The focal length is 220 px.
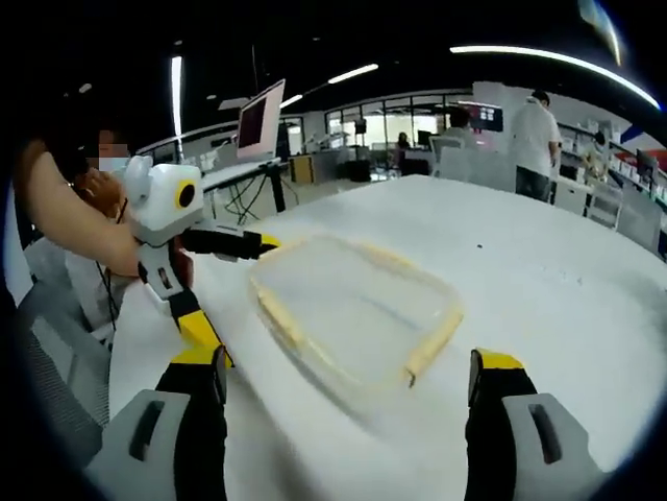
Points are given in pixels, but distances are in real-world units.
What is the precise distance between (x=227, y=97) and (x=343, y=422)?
5.455m

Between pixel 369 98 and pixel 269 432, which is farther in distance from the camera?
pixel 369 98

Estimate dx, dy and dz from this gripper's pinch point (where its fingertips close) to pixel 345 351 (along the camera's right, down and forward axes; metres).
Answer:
(-0.008, 0.033, 0.061)

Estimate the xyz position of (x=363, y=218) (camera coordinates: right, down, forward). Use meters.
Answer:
(0.048, -0.079, 0.489)

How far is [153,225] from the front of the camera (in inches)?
5.30

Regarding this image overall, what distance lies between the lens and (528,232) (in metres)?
0.358

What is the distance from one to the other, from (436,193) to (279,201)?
0.545 meters

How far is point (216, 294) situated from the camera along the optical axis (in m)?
0.280

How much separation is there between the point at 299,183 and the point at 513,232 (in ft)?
15.149

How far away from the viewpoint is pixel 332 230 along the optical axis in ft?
1.453

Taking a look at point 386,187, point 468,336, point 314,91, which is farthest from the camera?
point 314,91

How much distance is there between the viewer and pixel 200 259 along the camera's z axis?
391 mm

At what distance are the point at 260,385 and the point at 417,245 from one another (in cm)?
30.5

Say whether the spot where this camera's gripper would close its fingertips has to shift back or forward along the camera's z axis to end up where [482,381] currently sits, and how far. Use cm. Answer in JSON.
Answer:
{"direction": "back", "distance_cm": 5.9}

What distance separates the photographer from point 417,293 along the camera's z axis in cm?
24.8

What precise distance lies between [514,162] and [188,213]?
1.366 metres

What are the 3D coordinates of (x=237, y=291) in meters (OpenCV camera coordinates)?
(-0.147, 0.053, 0.285)

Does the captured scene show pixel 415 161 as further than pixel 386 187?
Yes

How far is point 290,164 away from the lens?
439.6cm

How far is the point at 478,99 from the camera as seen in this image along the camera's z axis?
2.920 meters

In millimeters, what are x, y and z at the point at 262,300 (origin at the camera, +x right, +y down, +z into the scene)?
(-58, 33, 151)

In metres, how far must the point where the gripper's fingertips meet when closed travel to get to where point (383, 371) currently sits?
0.061

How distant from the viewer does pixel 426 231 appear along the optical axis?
39.9cm

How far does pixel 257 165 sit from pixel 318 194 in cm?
322.4

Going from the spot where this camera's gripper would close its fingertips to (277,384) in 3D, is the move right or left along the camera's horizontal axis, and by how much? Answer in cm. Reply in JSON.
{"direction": "left", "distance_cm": 6.6}

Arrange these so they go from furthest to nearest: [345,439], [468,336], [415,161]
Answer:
[415,161], [468,336], [345,439]
